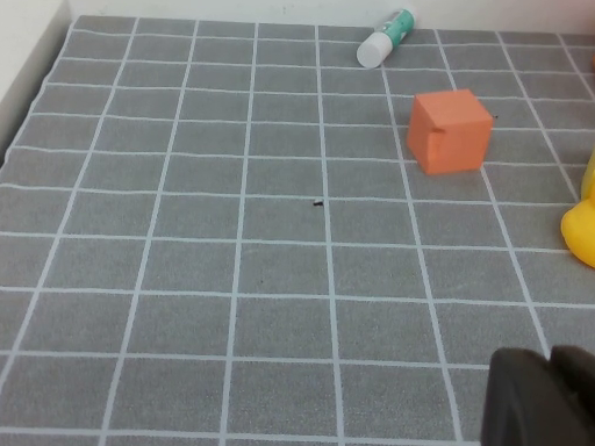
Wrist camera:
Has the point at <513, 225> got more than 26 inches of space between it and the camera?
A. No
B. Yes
A.
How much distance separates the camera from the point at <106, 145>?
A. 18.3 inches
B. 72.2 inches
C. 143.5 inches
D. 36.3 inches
A.
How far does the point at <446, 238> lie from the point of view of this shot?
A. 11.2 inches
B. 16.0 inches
B.
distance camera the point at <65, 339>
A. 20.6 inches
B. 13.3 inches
B.
